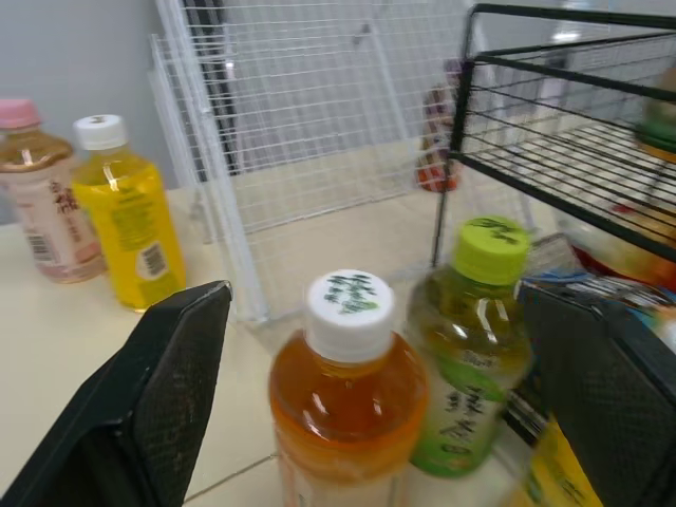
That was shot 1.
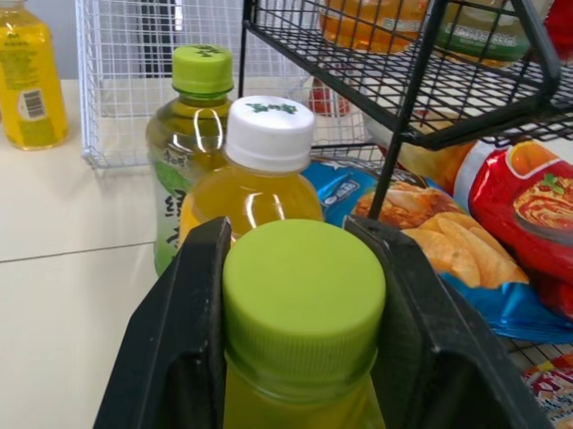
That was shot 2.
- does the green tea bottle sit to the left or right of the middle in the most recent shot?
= left
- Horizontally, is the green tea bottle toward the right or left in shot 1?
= right
